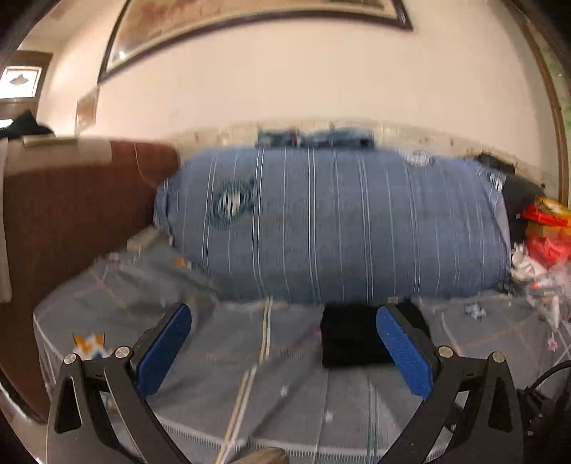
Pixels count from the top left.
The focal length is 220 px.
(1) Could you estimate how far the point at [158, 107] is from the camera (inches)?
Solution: 32.6 in
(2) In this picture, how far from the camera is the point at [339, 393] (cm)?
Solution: 28.6 cm
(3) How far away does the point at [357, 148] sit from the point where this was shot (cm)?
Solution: 64.5 cm
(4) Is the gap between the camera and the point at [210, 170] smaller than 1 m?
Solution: yes
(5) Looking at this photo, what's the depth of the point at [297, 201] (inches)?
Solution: 24.4 in
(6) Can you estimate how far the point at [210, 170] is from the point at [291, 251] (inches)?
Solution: 14.4 in
